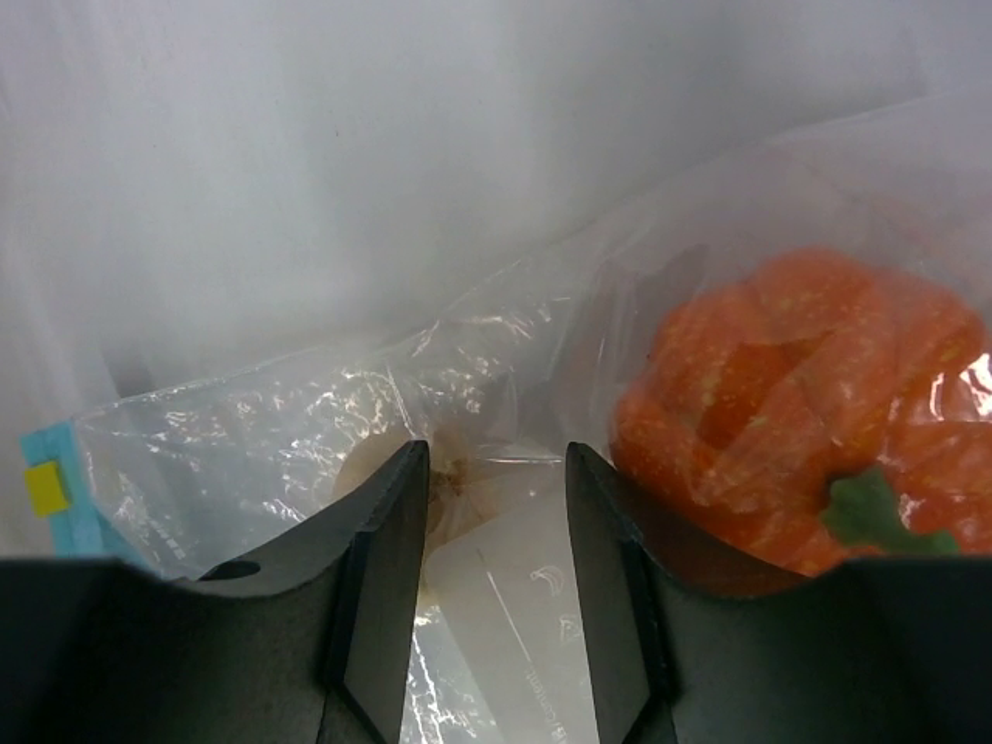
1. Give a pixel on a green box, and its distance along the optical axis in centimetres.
no green box in this image
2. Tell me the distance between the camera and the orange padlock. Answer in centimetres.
not in frame
3. How far would the fingers have to move in a straight line to touch the green stem in centimetres?
8.0
